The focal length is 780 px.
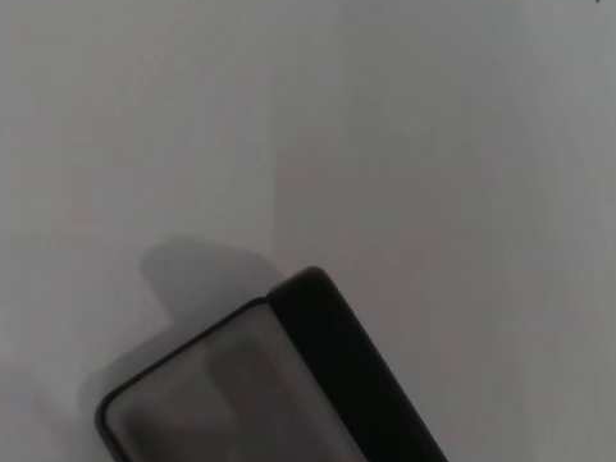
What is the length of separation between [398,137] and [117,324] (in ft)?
0.43

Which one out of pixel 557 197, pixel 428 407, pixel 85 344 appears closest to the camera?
pixel 85 344

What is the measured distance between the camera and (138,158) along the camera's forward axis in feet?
0.87

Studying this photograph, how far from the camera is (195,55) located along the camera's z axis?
28.5cm

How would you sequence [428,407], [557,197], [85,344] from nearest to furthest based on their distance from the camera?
1. [85,344]
2. [428,407]
3. [557,197]

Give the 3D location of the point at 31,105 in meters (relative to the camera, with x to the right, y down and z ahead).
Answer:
(-0.089, -0.041, 0.257)

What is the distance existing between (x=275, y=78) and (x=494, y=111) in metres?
0.10

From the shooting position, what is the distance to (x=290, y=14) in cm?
30.6

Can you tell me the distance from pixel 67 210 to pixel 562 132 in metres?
0.21

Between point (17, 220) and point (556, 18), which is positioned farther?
point (556, 18)

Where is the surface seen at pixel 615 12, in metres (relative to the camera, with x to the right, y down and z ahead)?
(0.150, -0.107, 0.380)

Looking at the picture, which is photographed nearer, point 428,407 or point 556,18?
point 428,407

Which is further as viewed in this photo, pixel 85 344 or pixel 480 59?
pixel 480 59

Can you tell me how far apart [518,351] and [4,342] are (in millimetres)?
187

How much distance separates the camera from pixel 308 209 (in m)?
0.29

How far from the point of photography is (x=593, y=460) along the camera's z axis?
306mm

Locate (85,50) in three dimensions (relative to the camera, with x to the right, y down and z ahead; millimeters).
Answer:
(-76, -61, 269)

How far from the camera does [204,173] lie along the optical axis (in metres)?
0.27

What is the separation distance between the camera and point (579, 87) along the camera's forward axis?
0.36 metres

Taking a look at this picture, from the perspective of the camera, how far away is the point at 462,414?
0.947 ft

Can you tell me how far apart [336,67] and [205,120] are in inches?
2.39

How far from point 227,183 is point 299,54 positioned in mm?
63

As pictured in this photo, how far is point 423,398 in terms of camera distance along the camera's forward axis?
284 mm
